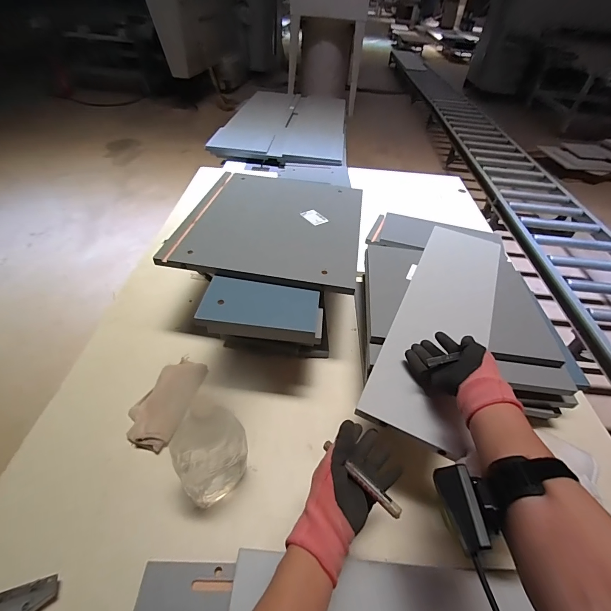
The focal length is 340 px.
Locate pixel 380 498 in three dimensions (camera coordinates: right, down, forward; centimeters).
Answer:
(8.4, 21.4, 37.2)

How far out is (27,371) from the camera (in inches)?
61.79

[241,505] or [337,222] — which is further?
[337,222]

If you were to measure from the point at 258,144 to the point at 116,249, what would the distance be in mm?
1190

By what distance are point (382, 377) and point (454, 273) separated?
1.095 feet

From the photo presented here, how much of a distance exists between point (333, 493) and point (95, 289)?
1.93 meters

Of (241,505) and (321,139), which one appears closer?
(241,505)

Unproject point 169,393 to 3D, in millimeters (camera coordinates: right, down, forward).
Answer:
(-237, 154, 585)

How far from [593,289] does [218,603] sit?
2519 millimetres

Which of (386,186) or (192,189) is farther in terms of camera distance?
(386,186)

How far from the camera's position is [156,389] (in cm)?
60.0

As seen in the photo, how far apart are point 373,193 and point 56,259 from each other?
6.124 ft

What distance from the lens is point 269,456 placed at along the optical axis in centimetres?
54.6

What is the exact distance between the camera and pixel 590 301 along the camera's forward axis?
224.0cm

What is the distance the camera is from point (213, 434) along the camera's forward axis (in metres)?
0.44

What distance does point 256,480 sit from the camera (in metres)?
0.52

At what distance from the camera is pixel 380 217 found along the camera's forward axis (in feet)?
3.56

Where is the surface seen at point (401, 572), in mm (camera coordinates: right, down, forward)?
(121, 337, 424)

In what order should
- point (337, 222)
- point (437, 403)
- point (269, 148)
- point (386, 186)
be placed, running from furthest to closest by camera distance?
point (269, 148), point (386, 186), point (337, 222), point (437, 403)

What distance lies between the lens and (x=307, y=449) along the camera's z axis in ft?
1.85

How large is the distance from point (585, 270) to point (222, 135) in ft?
8.73

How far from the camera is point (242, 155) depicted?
2300mm

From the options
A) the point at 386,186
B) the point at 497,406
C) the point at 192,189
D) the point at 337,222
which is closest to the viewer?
the point at 497,406
